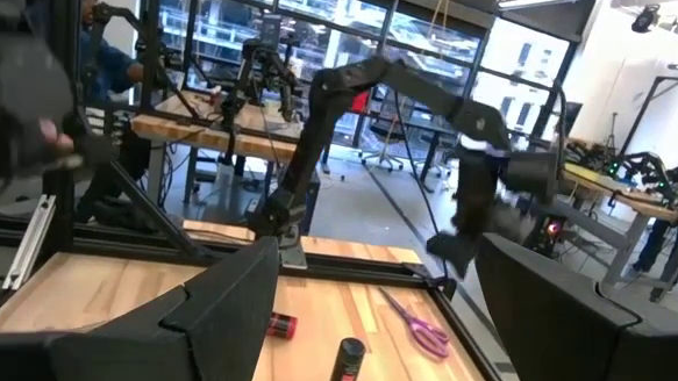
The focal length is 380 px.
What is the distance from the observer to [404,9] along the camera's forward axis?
4.630m

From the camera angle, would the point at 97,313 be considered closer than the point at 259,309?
No

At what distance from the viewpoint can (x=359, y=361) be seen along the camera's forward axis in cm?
47.2

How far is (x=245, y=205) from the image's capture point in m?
2.785

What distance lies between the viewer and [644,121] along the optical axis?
3465 millimetres

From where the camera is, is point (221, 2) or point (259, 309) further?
point (221, 2)

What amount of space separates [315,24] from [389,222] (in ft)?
8.386

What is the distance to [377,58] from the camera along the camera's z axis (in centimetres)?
58.7

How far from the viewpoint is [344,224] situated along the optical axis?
3.295m

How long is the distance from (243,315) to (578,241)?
154.13 inches

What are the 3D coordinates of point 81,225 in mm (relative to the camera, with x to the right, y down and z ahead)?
(-480, 66, 718)

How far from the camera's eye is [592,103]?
181.19 inches

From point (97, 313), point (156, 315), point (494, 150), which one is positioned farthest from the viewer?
point (97, 313)

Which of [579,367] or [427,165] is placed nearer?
[579,367]

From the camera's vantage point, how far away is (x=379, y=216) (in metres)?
3.645

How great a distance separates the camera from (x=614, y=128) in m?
4.451

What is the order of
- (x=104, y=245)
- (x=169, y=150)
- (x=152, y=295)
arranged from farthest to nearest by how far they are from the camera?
(x=169, y=150)
(x=104, y=245)
(x=152, y=295)

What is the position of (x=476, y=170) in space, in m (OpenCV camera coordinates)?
(0.196, -0.029, 0.535)

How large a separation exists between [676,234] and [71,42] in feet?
13.332

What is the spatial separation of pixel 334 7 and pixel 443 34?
4.696 feet

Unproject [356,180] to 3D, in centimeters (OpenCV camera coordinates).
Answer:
(21.2, -12.0, 454.4)

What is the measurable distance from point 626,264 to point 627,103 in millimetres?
2559

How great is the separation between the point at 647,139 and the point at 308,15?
3.769 meters
